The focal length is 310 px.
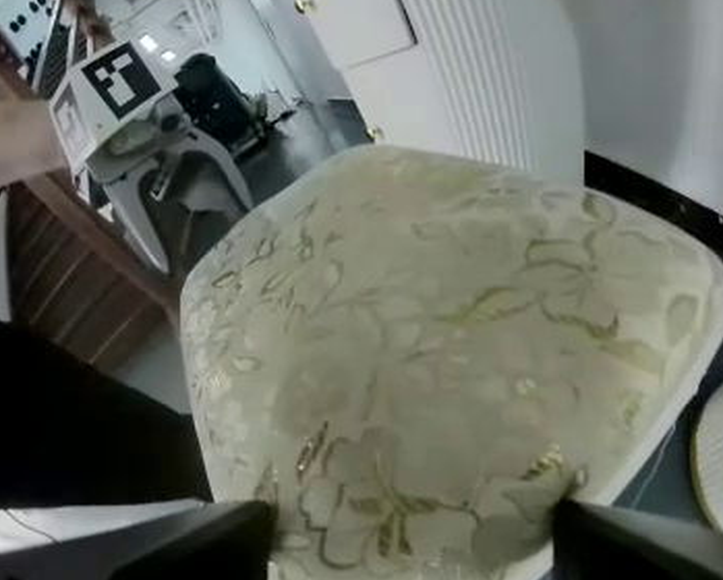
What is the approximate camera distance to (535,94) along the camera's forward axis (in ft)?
1.23

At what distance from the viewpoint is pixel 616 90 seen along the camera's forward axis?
50.5 cm

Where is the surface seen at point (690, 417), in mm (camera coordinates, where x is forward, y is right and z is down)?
(300, 509, 174)

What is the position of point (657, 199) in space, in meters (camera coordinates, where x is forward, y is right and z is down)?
(0.554, 0.681, -0.250)

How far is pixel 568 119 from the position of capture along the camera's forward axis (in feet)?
1.32

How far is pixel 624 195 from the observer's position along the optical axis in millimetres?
624

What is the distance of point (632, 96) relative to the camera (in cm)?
47.5

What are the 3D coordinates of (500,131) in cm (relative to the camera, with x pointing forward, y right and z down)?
(42.3, 19.5, -24.1)

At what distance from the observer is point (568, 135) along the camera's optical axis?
418mm

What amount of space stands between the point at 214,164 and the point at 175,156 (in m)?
0.04

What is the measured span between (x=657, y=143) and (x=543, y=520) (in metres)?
0.81

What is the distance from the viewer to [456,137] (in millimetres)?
451

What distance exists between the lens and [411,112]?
18.12 inches

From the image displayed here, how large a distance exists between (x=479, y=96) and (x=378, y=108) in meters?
0.17

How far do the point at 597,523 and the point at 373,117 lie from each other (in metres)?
0.59

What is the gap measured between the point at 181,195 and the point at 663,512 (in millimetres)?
706

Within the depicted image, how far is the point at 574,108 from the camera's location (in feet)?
1.29

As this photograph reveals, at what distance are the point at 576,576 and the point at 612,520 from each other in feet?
0.06
